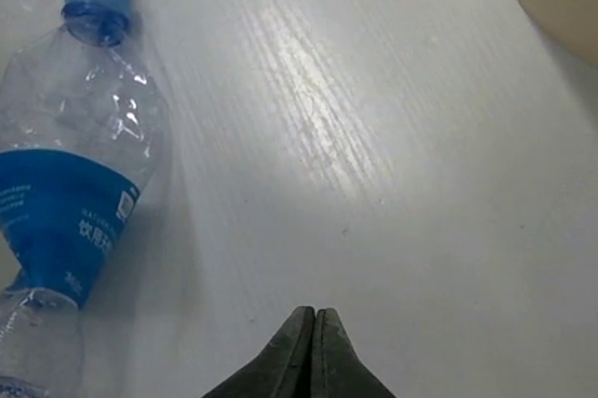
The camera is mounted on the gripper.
how far ahead along the gripper direction is the bottle near 79,125
[A] 269 mm
[B] 70 mm
[C] 138 mm

[C] 138 mm

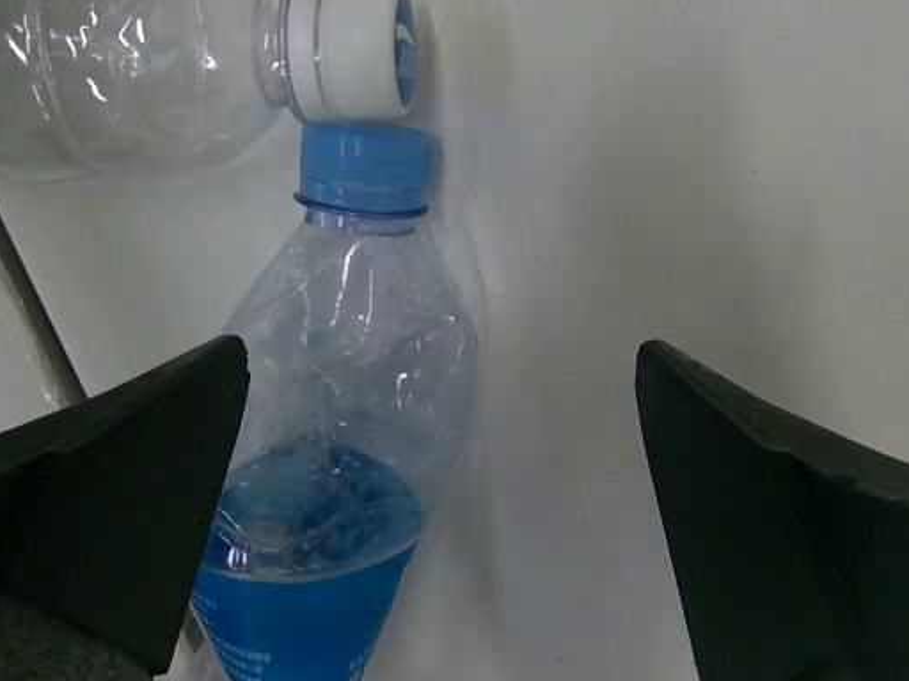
how far ahead along the gripper direction is the bottle near 68,38
[A] 93 mm
[B] 363 mm
[C] 183 mm
[D] 47 mm

[A] 93 mm

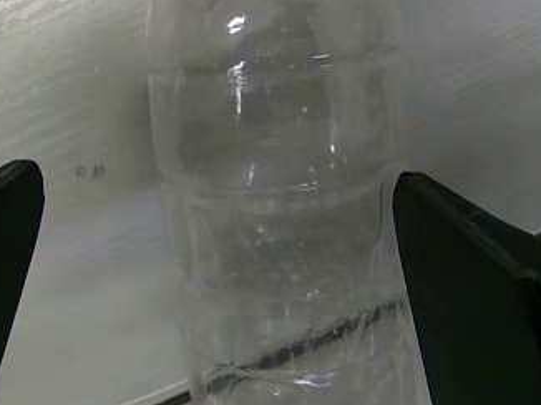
how far ahead along the gripper direction is the white-capped bottle near 276,40
[A] 22 mm
[B] 48 mm
[C] 11 mm

[B] 48 mm

